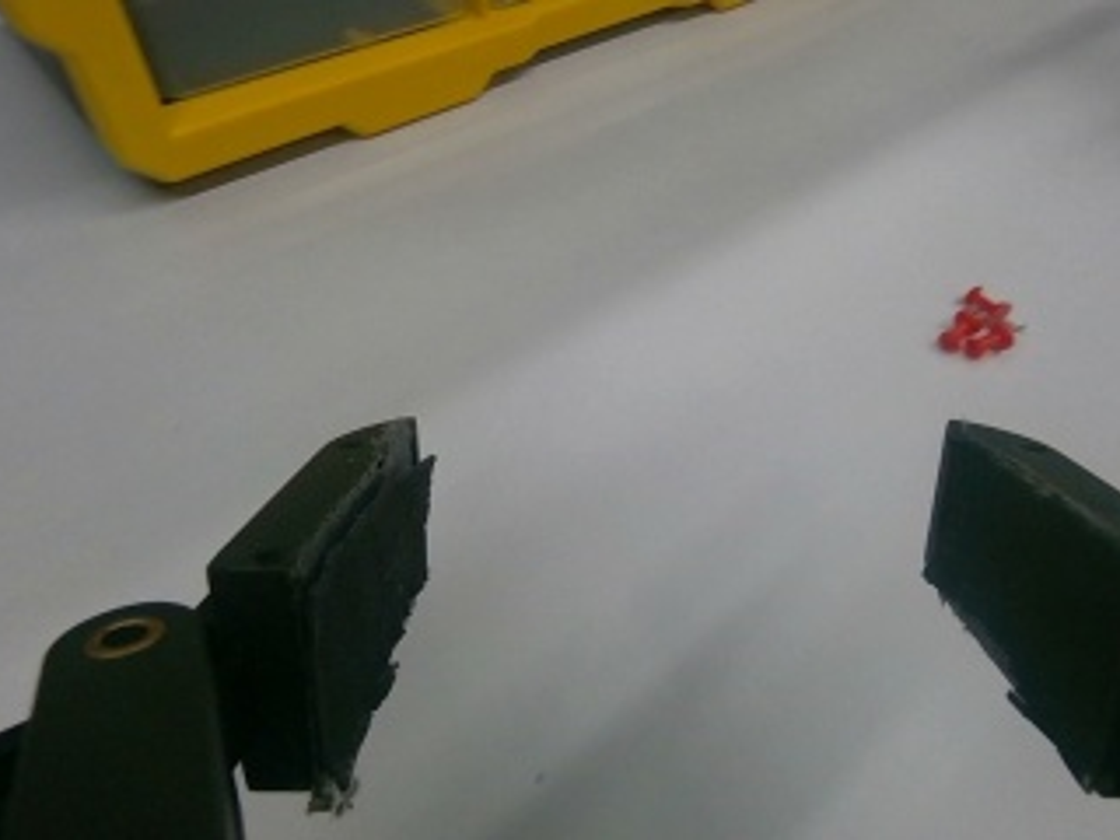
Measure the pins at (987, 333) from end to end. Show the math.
Actual span ≈ 1.9 cm
Endpoints: (954, 315), (1009, 346)
Span in pixels = sqrt((1009 - 954)^2 + (346 - 315)^2) = 63 px
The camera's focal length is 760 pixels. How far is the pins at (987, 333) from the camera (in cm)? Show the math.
Depth = focal length * actual span / span in pixels = 760 * 1.9 / 63 = 22.9 cm
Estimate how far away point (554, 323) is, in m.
0.23
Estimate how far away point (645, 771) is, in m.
0.16
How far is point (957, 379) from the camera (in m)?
0.23
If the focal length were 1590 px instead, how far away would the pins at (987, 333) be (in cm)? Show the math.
Depth = focal length * actual span / span in pixels = 1590 * 1.9 / 63 = 48.0 cm
